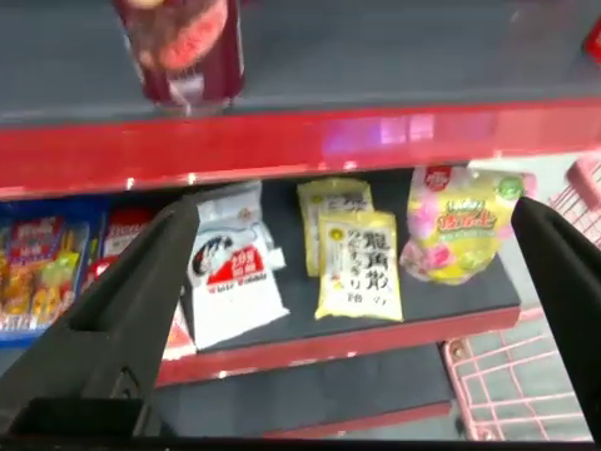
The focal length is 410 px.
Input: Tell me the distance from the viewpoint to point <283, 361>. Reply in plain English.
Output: Close to 0.626 meters.
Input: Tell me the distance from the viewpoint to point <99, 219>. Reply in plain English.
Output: Close to 0.702 meters.
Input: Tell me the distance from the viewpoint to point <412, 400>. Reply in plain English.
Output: Close to 0.940 meters.
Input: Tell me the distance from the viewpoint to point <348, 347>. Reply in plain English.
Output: Close to 0.634 meters.
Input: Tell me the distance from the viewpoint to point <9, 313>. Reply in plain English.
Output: Close to 0.593 meters.
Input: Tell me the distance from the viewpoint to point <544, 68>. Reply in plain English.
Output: Close to 0.308 meters.
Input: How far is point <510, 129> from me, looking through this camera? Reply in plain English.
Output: Close to 0.297 meters.
